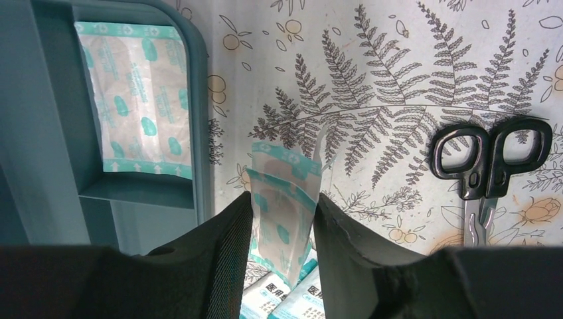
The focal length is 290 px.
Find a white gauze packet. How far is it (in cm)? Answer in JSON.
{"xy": [133, 52], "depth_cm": 15.5}
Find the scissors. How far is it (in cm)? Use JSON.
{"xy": [483, 174], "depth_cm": 16.4}
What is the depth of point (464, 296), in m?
0.030
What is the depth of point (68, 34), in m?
0.152
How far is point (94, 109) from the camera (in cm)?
17.3
